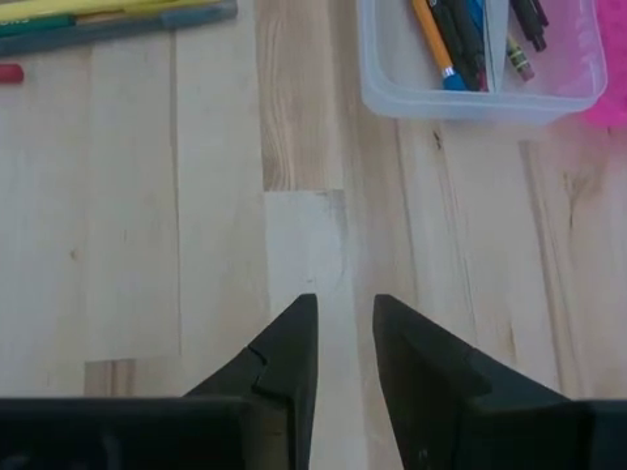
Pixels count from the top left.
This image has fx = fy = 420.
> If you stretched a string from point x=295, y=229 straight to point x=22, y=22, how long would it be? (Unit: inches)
Close to 6.9 inches.
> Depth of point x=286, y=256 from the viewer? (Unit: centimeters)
Its depth is about 21.9 centimeters.
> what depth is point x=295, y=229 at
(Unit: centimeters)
It's about 22.3 centimeters away.
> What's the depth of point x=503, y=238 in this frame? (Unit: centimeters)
About 24.3 centimeters from the camera.
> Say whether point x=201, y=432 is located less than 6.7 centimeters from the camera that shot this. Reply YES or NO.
YES
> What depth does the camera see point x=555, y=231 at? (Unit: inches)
9.8 inches.
